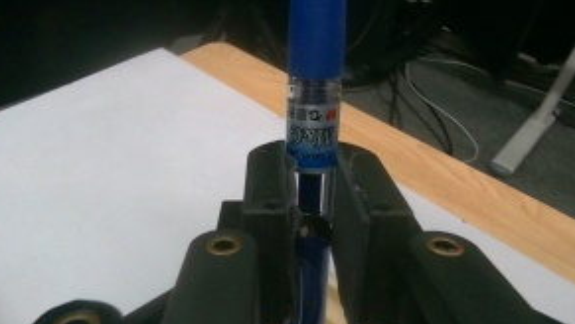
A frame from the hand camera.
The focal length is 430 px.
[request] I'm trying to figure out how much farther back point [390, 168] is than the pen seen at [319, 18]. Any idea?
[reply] Roughly 13.6 inches.
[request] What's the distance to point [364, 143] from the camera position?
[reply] It's about 18.0 inches away.
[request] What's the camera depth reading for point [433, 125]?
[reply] Looks like 62.0 inches.
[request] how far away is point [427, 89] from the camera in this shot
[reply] Roughly 69.0 inches.
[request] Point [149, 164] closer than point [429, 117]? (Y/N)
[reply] Y
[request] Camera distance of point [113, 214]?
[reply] 13.0 inches, roughly.
